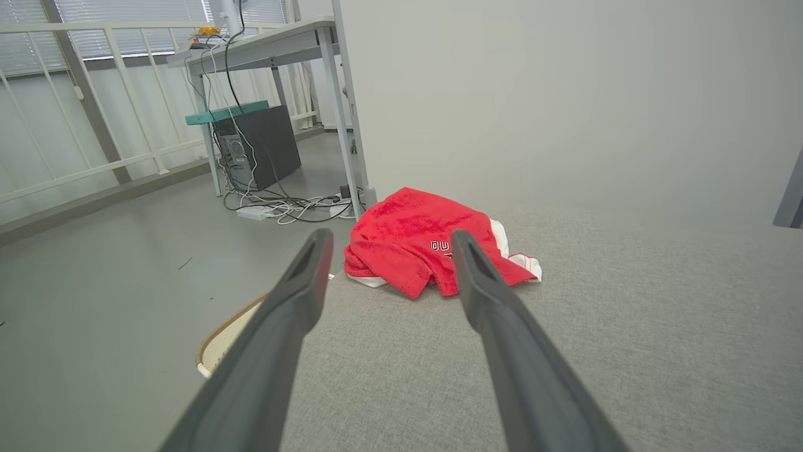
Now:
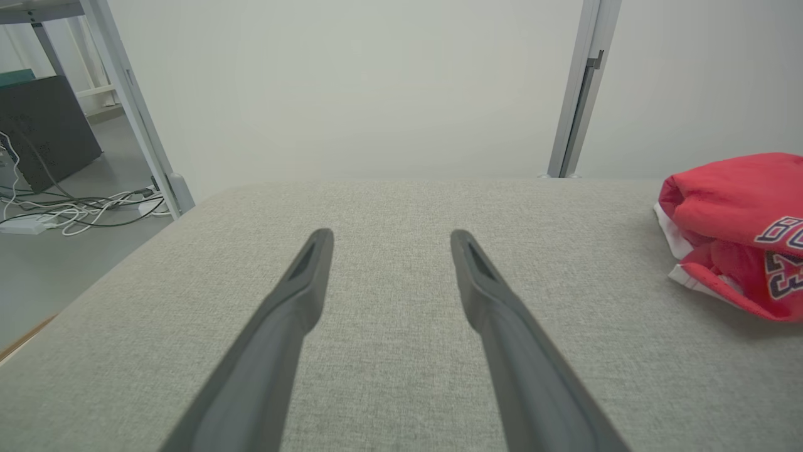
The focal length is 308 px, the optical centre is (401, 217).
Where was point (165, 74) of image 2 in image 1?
[379, 108]
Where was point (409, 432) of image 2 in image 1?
[679, 432]
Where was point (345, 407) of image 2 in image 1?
[610, 397]
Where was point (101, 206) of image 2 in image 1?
[304, 205]
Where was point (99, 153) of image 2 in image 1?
[299, 165]
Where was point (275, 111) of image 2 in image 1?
[463, 139]
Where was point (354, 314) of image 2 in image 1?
[598, 324]
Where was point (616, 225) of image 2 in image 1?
out of view
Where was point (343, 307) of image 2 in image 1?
[585, 317]
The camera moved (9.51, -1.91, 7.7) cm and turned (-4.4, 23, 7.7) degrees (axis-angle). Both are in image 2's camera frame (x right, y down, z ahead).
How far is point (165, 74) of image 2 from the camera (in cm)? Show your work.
Match in image 1: (379, 108)
Lens distortion: too large to triangulate
Depth ~ 66.8 cm
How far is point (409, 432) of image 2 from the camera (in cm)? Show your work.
Match in image 1: (679, 432)
Lens distortion: too large to triangulate
Depth ~ 16.3 cm
